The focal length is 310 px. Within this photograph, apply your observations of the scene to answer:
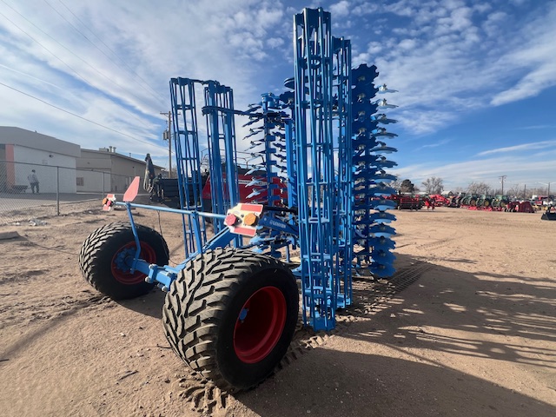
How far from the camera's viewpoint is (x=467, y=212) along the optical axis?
95.4 ft

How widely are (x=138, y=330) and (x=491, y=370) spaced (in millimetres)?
3712

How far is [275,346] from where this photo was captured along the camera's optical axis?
265cm

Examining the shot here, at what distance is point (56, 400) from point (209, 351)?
4.34ft

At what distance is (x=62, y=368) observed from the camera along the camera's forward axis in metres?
2.75

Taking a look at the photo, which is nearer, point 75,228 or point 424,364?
point 424,364

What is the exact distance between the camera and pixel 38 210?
11359 mm

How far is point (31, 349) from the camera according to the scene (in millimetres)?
3021

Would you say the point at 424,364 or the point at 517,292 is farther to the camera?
the point at 517,292

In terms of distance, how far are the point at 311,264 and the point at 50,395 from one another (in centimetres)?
250

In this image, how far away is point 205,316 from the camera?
215 cm

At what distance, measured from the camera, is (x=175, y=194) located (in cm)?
1116

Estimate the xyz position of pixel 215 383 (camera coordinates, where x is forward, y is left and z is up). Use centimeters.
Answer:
(226, 45, -127)

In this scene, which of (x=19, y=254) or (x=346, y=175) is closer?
(x=346, y=175)

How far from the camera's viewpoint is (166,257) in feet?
14.8

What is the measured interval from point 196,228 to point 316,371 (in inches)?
71.0

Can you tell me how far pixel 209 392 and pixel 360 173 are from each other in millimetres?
4291

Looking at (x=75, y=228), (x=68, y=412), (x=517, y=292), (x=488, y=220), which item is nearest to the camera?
(x=68, y=412)

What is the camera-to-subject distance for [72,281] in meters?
4.98

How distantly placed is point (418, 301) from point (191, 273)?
401cm

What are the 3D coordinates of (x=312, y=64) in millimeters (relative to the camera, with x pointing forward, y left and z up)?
(3357, -370, 1548)

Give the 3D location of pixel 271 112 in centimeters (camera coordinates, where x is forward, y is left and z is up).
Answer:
(564, 12, 174)

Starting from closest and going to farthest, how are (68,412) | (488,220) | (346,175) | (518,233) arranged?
(68,412) → (346,175) → (518,233) → (488,220)
